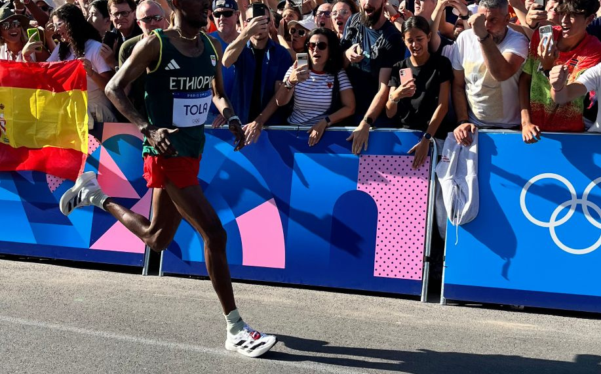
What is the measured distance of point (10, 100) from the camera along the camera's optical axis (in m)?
8.04

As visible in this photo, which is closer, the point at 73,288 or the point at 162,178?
the point at 162,178

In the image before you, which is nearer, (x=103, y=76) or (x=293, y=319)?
(x=293, y=319)

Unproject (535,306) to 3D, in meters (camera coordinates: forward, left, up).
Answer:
(5.95, -1.78, -0.90)

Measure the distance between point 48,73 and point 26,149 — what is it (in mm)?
792

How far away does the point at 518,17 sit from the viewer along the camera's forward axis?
7325 mm

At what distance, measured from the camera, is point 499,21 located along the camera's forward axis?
6.16 meters

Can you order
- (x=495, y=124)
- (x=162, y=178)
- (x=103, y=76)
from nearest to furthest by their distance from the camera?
(x=162, y=178), (x=495, y=124), (x=103, y=76)

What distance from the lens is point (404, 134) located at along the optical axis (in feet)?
21.3

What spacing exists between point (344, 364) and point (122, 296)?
2.35 metres

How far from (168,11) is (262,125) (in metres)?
3.79

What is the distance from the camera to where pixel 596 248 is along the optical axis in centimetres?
576

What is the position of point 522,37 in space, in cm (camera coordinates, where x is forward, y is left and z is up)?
(622, -175, 119)

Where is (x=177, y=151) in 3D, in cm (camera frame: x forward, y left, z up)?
(500, 78, 22)

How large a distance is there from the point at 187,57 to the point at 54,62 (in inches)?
126

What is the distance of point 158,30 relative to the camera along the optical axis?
16.5 feet

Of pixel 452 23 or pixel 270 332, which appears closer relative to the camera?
pixel 270 332

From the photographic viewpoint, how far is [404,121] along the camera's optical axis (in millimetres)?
6592

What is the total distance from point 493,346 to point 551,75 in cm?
201

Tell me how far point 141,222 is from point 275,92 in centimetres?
203

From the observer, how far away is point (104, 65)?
24.9 ft

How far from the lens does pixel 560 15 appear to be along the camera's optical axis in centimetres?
616

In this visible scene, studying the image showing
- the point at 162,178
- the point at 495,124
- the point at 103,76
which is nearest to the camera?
the point at 162,178
